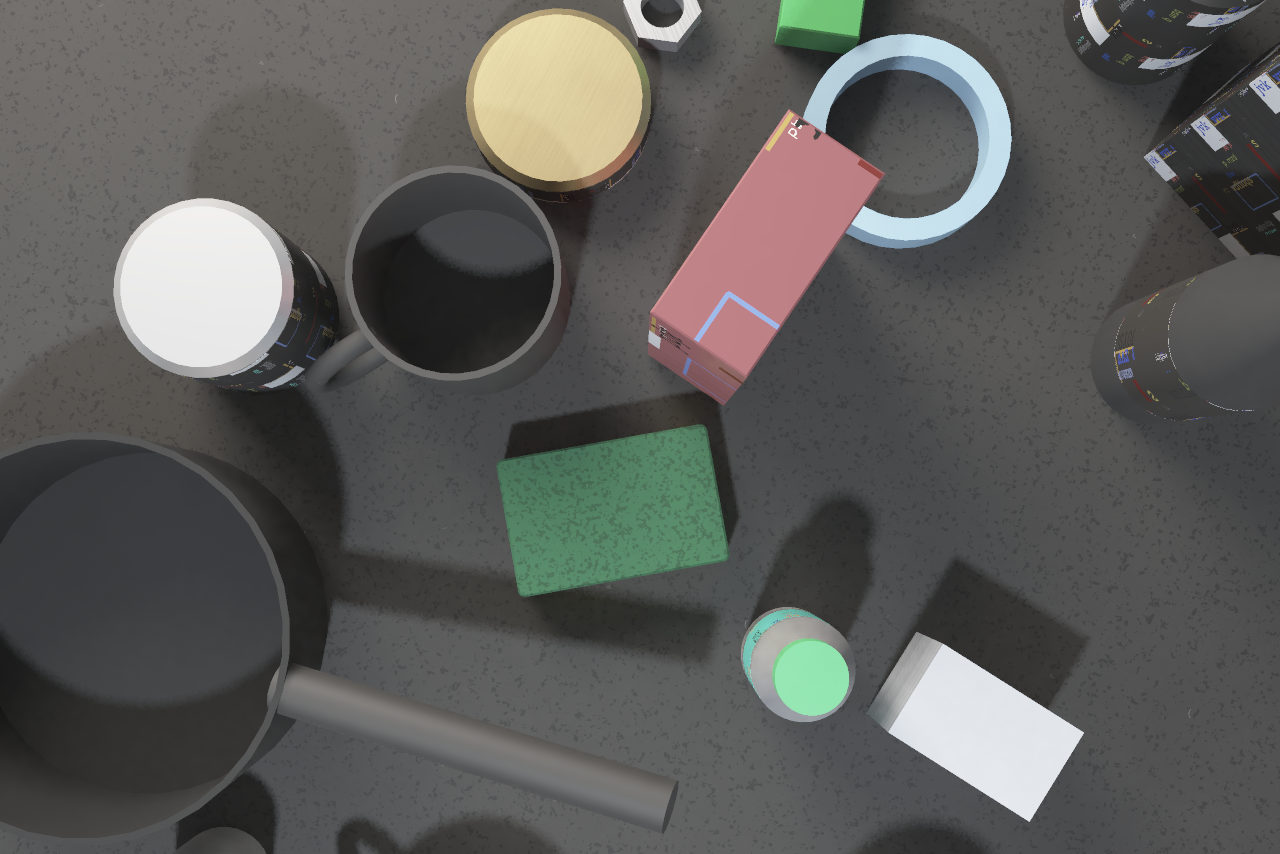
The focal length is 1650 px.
The scene depth at the box at 759,257 is 61 centimeters.
The scene depth at the sponge at 612,510 is 74 centimeters.
The scene depth at the can at 559,104 is 75 centimeters.
The scene depth at the surface at 685,515 is 74 centimeters.
The scene depth at the surface at 484,219 is 78 centimeters.
The scene depth at the surface at 535,55 is 75 centimeters.
Looking at the surface at 752,177 and the surface at 429,424, what sits nearer the lens is the surface at 752,177.
